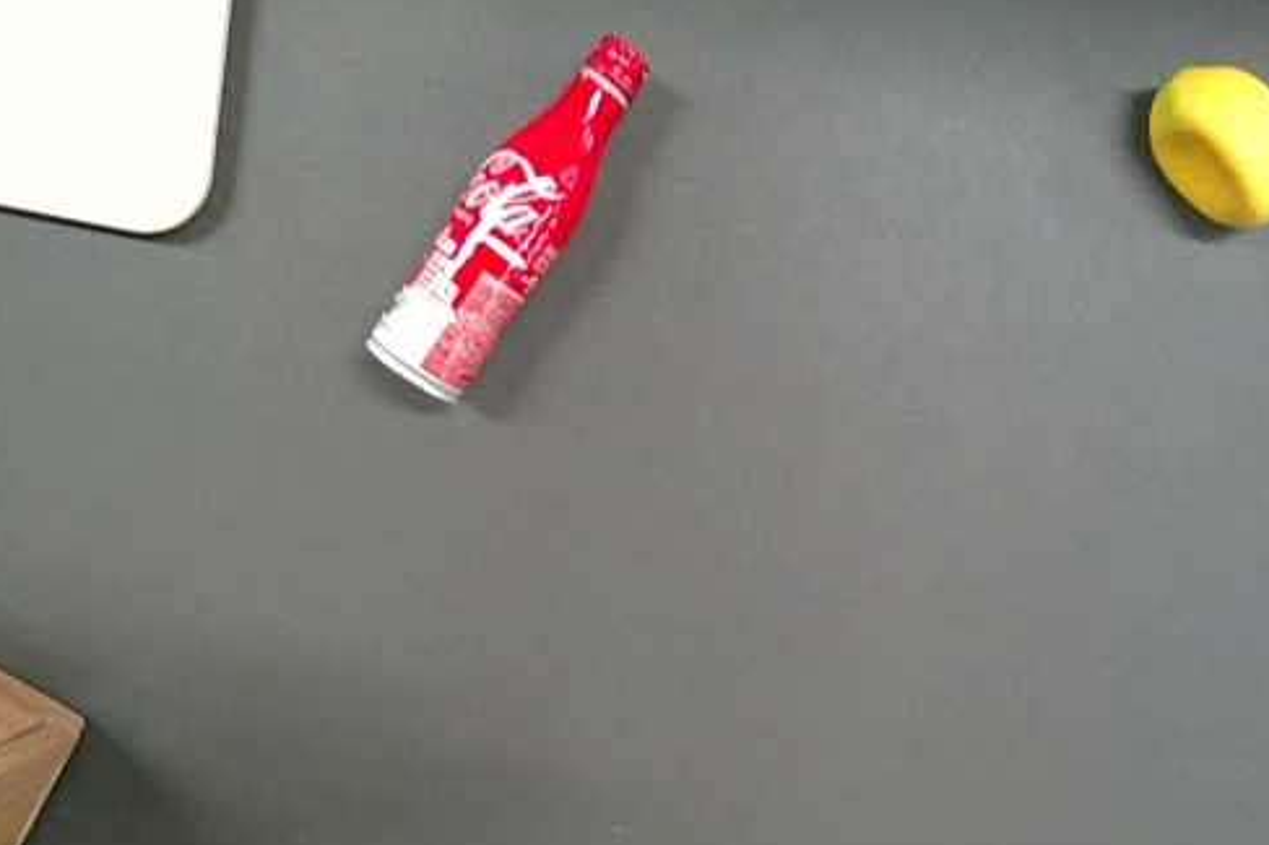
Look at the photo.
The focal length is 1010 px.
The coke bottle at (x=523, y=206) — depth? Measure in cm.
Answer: around 46.0 cm
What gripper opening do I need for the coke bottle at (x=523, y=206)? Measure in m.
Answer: around 0.052 m
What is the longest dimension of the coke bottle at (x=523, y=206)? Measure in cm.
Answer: around 18.7 cm
